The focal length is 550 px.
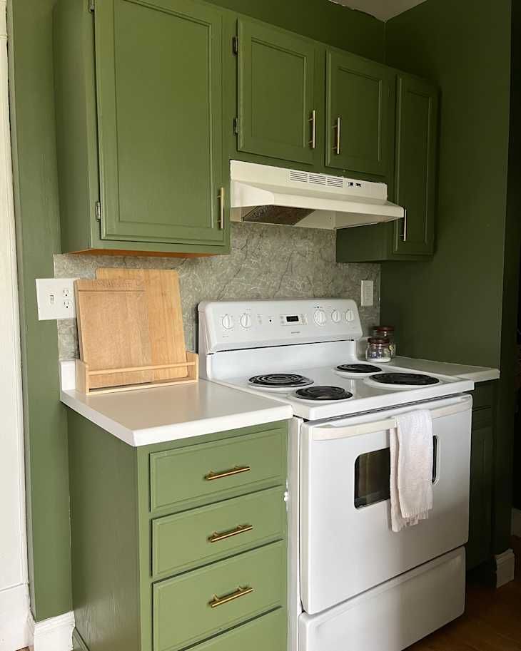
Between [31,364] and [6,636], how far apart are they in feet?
3.29

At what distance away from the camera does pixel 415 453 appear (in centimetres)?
183

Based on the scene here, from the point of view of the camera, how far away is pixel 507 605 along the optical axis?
2.27 metres

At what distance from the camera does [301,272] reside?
255cm

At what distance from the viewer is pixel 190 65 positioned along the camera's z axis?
180 centimetres

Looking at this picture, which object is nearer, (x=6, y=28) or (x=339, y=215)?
(x=6, y=28)

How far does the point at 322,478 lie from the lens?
5.45 feet

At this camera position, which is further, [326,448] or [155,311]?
[155,311]

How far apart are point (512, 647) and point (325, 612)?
816mm

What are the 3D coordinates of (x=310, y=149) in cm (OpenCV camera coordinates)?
(19, -68, 211)

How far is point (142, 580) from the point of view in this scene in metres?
1.44

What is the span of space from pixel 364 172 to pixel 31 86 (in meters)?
1.29

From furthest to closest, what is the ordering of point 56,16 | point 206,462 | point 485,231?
point 485,231, point 56,16, point 206,462

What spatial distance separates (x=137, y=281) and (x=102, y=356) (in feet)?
1.01

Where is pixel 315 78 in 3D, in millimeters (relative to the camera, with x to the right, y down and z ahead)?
(209, -947, 2098)

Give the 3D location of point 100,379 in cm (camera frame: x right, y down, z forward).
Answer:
(-55, 19, 188)

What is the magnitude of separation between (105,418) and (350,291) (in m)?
1.55

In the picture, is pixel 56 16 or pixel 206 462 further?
pixel 56 16

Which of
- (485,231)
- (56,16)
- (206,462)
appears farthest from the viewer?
(485,231)

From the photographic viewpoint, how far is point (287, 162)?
81.5 inches

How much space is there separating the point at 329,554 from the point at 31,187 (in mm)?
1544

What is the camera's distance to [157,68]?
68.6 inches

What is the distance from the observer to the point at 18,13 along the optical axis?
1.78 meters
